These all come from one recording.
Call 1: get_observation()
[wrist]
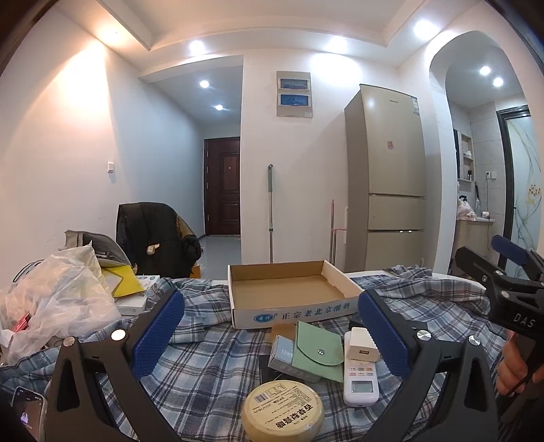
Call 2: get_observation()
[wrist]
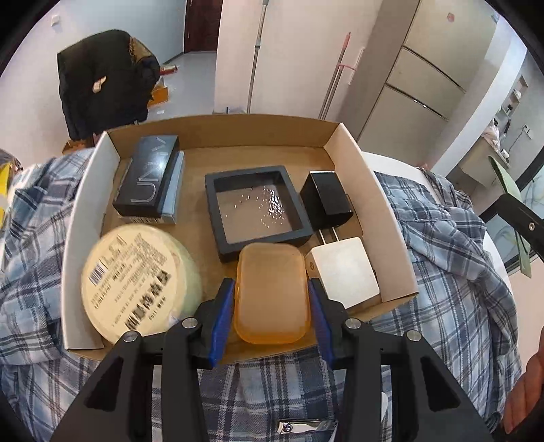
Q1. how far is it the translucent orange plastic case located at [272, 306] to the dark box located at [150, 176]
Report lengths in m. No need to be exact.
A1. 0.1 m

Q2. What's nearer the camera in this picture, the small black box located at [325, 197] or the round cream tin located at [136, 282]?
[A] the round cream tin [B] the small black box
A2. [A]

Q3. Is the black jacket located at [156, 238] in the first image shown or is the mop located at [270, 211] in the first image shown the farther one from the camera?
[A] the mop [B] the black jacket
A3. [A]

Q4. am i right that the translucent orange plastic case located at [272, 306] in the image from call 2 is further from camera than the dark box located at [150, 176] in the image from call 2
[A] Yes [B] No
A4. [B]

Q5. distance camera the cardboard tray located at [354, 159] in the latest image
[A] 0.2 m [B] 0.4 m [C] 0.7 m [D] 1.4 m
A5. [A]

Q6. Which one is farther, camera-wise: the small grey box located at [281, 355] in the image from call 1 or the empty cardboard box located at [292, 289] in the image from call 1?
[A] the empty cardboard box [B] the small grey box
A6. [A]

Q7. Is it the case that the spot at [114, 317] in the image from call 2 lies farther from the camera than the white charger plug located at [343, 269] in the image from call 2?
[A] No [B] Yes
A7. [A]

